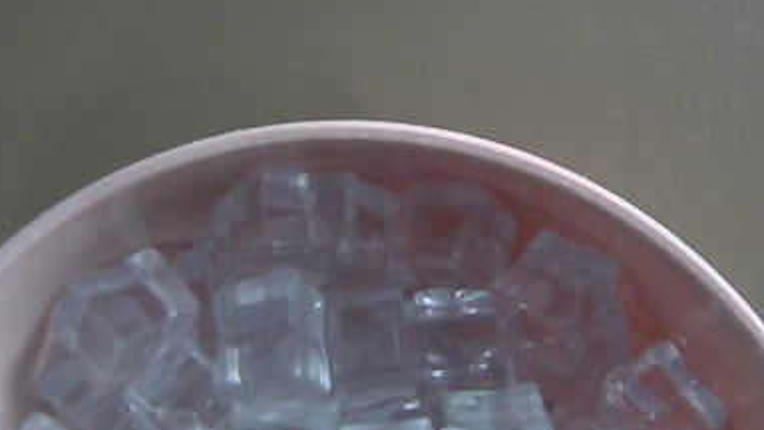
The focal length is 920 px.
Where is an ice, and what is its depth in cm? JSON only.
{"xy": [450, 229], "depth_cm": 22.1}
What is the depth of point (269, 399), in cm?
21.3
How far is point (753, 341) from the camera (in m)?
0.172
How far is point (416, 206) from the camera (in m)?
0.220
